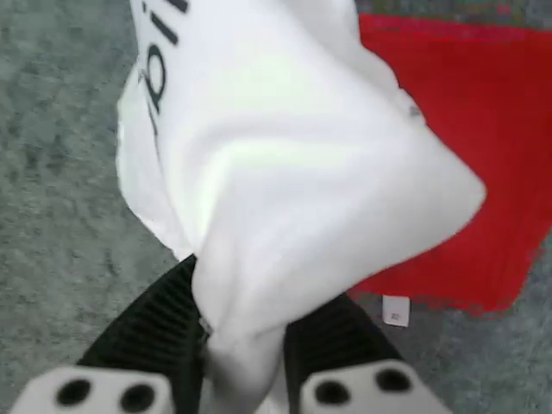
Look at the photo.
which is nearer, the surface at (57, 286) or the surface at (312, 319)
A: the surface at (312, 319) B: the surface at (57, 286)
-> A: the surface at (312, 319)
Give the depth of the surface at (67, 230) relative to the camera.
A: 365 mm B: 591 mm C: 225 mm D: 139 mm
-> C: 225 mm
How far off is the surface at (309, 356) from whoever took this picture?
A: 43 mm B: 86 mm C: 22 mm D: 172 mm
-> B: 86 mm
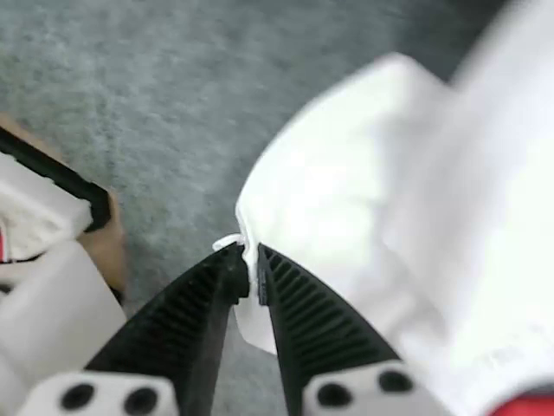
which is nearer, the surface at (38, 295) or the surface at (78, 132)
A: the surface at (38, 295) B: the surface at (78, 132)
-> A: the surface at (38, 295)
Give the depth of the surface at (151, 38) relative to the camera.
A: 62 mm B: 123 mm
-> B: 123 mm
How far off is the surface at (419, 381) from whoever took this picture?
A: 77 mm B: 115 mm
-> A: 77 mm
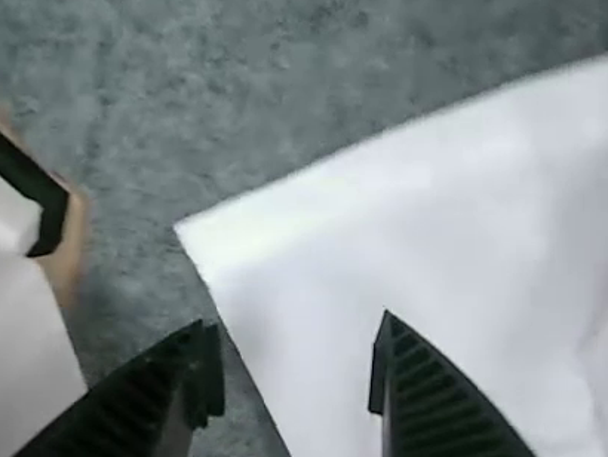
which is nearer, the surface at (347, 15) or the surface at (310, 383)
A: the surface at (347, 15) B: the surface at (310, 383)
-> A: the surface at (347, 15)
Give the depth of the surface at (540, 103) relative to the camera.
A: 78 mm B: 141 mm
-> B: 141 mm
How far off is the surface at (218, 54) from whoever took this picture?
A: 243 mm B: 134 mm
-> B: 134 mm
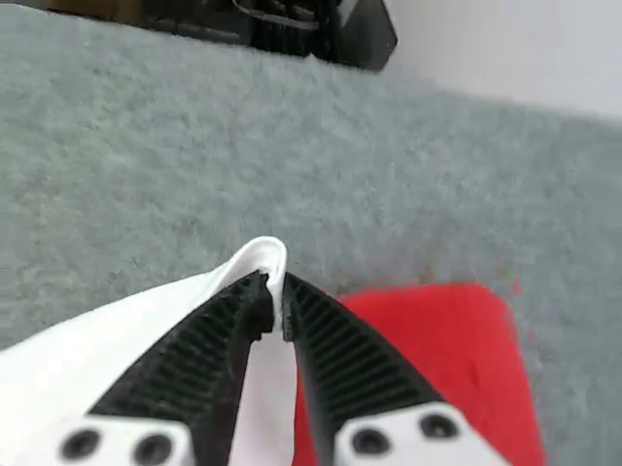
which is nearer, the surface at (520, 249) or the surface at (42, 203)
A: the surface at (42, 203) B: the surface at (520, 249)
-> A: the surface at (42, 203)
Give the depth of the surface at (589, 284) relative to the camera.
A: 586 mm B: 278 mm C: 132 mm D: 62 mm
-> B: 278 mm
How far off is the surface at (242, 178) from whoever took this picture?
A: 251 mm B: 475 mm
-> A: 251 mm
